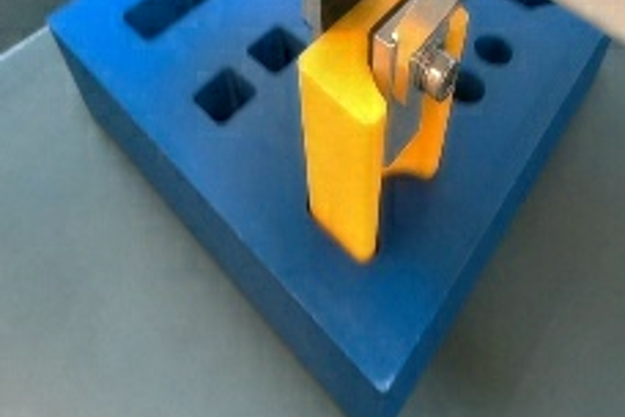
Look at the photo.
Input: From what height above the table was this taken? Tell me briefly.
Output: It's 17.9 centimetres up.
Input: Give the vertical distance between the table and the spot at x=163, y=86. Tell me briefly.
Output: It's 5.0 centimetres up.
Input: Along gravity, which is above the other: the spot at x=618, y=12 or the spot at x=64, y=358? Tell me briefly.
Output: The spot at x=618, y=12 is higher.
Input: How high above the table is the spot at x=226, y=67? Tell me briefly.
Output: It's 5.0 centimetres up.
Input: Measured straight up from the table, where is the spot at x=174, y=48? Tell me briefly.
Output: It's 5.0 centimetres up.
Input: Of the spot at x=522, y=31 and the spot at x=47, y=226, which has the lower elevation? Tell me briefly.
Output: It's the spot at x=47, y=226.
